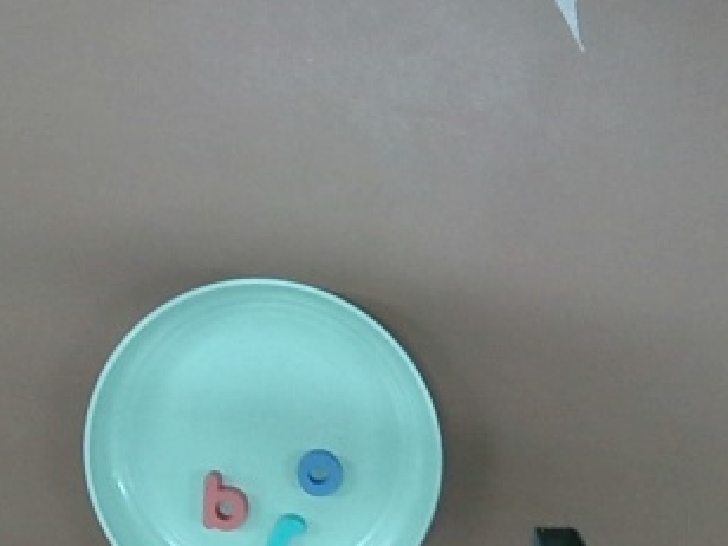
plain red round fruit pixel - can't see any plain red round fruit
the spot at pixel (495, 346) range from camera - 53 centimeters
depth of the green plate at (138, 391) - 53 centimeters
